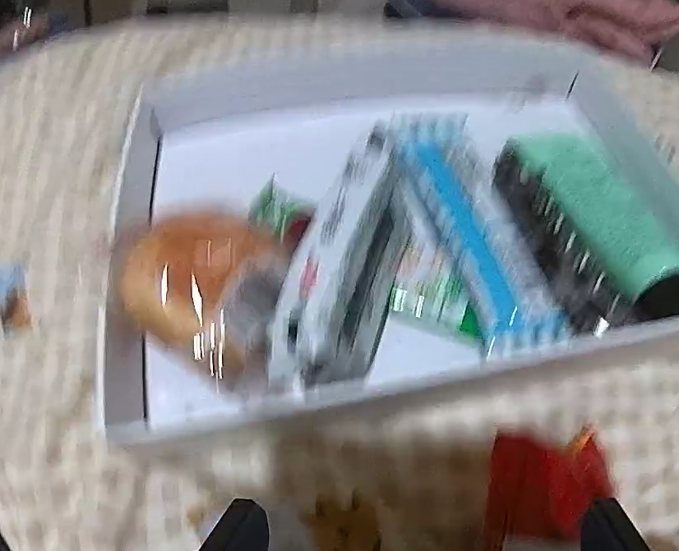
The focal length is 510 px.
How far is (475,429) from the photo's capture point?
0.179m

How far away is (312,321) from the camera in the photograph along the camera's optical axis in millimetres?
152

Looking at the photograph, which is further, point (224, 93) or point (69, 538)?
point (224, 93)

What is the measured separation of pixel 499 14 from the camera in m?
0.646

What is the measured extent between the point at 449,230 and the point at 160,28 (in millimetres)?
293

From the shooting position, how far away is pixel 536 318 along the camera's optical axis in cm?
18.9

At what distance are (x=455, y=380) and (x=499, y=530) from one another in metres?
0.052

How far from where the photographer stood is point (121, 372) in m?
0.178

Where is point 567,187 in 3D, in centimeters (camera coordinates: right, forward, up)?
(11.0, 23.0, 4.7)

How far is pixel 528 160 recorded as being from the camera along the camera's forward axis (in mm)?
251

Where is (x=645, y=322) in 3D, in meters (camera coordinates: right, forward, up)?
(0.127, 0.183, -0.015)

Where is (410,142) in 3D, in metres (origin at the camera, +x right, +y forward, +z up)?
(0.034, 0.247, 0.068)

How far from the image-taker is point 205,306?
164 mm

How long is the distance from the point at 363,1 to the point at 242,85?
114.0cm

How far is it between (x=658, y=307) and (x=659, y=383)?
0.040 m

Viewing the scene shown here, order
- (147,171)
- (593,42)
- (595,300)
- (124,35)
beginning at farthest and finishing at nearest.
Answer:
(593,42) > (124,35) > (147,171) > (595,300)

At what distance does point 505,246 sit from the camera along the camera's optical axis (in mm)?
207

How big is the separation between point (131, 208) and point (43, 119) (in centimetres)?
14.1

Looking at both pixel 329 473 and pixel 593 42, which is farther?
pixel 593 42

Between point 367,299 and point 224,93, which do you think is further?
point 224,93

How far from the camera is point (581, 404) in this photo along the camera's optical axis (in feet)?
0.605

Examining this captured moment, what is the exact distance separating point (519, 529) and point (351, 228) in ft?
0.363

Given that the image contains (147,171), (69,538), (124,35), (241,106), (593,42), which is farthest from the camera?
(593,42)
